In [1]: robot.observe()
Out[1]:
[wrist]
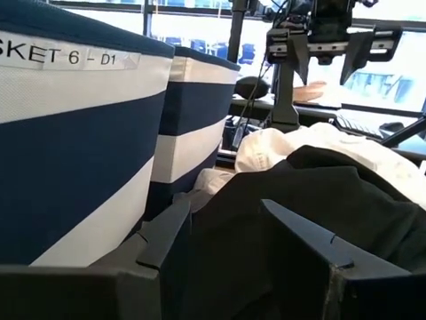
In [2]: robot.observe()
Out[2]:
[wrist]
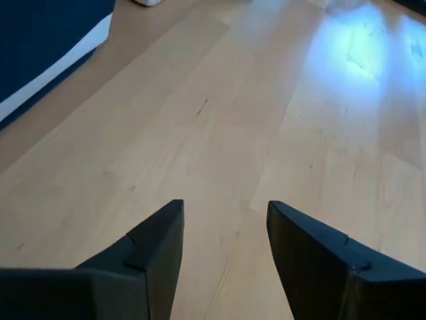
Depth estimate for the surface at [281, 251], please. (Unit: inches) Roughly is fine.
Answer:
About 4 inches
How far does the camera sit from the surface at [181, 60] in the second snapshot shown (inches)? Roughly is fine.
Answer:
About 10 inches
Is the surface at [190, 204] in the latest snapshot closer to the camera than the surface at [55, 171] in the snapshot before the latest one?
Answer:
No
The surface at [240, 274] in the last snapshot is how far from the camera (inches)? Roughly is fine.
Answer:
About 7 inches
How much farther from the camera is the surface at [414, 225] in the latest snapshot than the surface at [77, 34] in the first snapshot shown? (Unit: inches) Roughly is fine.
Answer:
5 inches
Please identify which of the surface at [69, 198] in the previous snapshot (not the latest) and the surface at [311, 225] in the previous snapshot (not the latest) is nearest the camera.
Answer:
The surface at [311, 225] in the previous snapshot (not the latest)
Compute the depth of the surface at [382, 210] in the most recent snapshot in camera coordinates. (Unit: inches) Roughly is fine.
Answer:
About 9 inches
